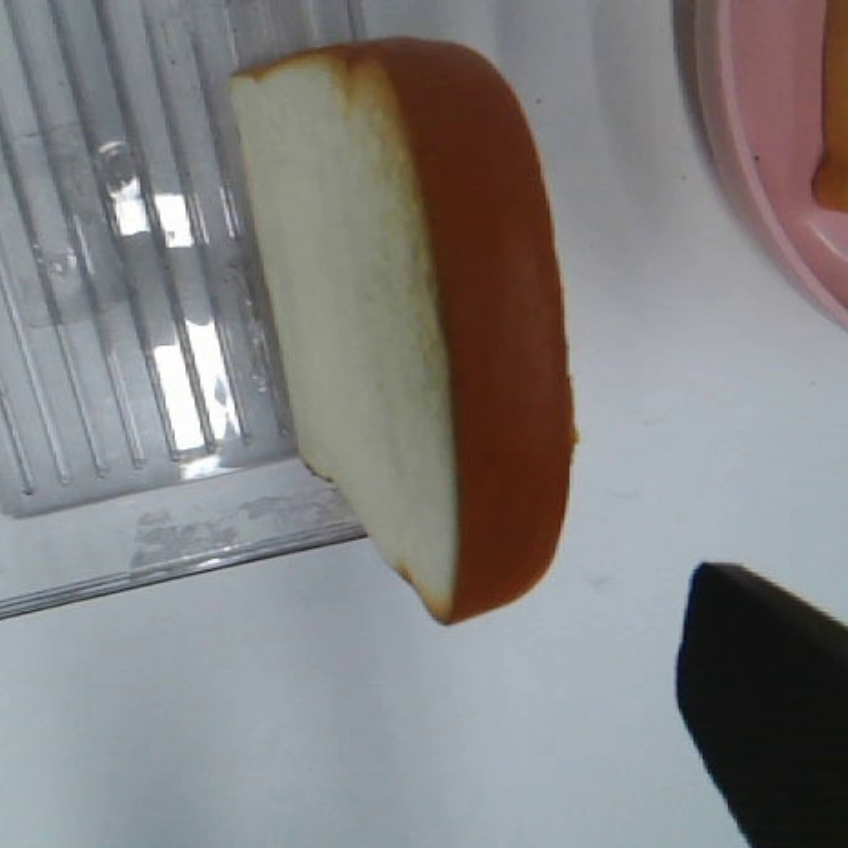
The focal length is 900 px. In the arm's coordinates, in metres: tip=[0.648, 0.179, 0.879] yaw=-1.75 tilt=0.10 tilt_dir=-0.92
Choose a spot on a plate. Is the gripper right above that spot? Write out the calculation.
Plate: at (757, 50)
Going straight down, the gripper lands at: (279, 369)
Error right in the picture ≈ 0.128 m
Error up in the picture ≈ 0.087 m
Picture right, in the arm's axes = (cos(yaw), sin(yaw)) = (cos(-1.75), sin(-1.75)) = (-0.178, -0.984)
Picture up, in the arm's axes = (-sin(yaw), cos(yaw)) = (0.984, -0.178)
Move = error right × picture right + error up × picture up = 0.128 × (-0.178, -0.984) + 0.087 × (0.984, -0.178) = (0.063, -0.141) m
Target = tip + move = (0.648, 0.179) + (0.063, -0.141) = (0.711, 0.038) m
Distance to move = √(0.063² + (-0.141)²) = 0.154 m
Lined up (within 0.02 m)? 0.154 ≥ 0.02, so no
